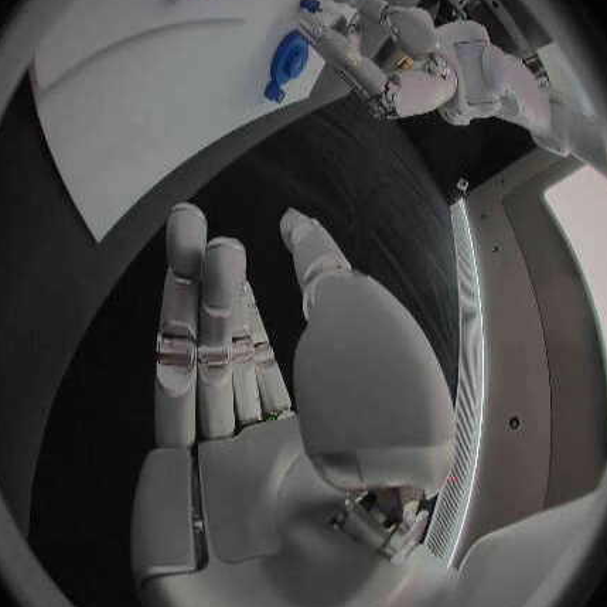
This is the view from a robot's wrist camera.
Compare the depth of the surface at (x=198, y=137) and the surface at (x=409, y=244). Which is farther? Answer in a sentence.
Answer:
That's the surface at (x=409, y=244).
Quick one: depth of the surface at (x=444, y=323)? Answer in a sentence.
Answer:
It's roughly 1275 millimeters from the lens.
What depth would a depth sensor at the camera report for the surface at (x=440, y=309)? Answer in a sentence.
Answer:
I'd say 1269 millimeters.
